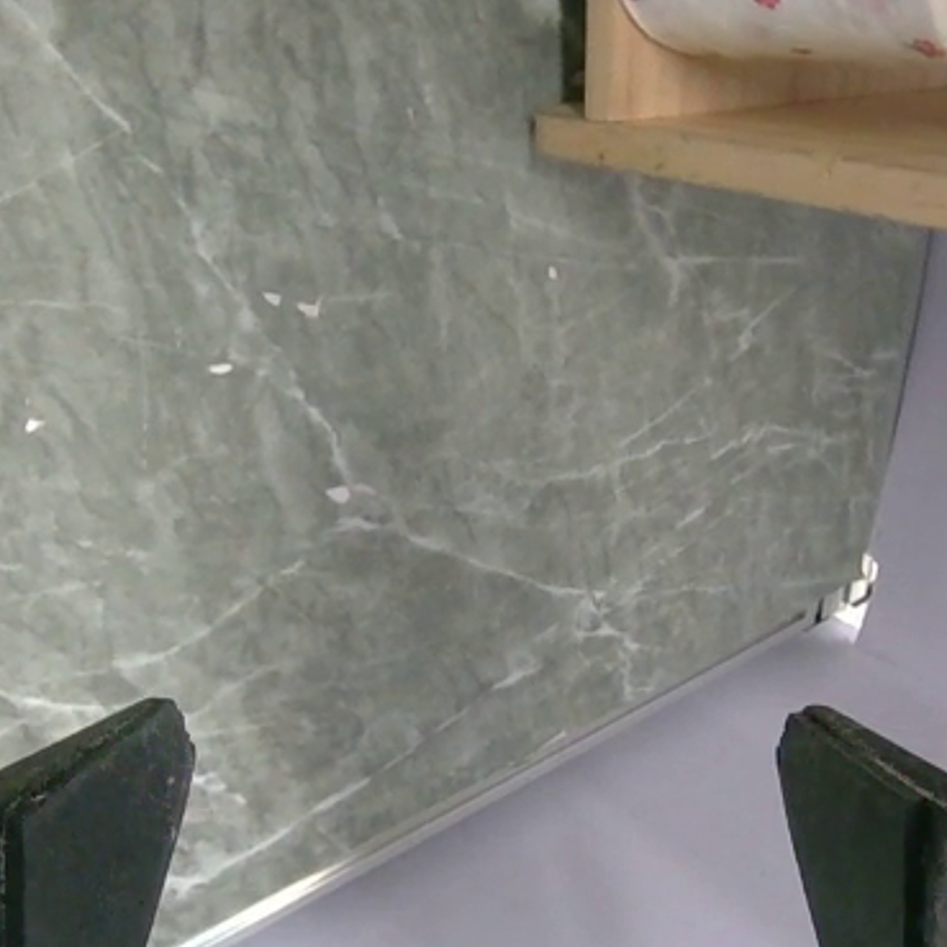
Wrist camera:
1. Euclidean distance, fingertips → the rose-print roll seen at (922, 32)?
A. 8.7 inches B. 4.0 inches
A. 8.7 inches
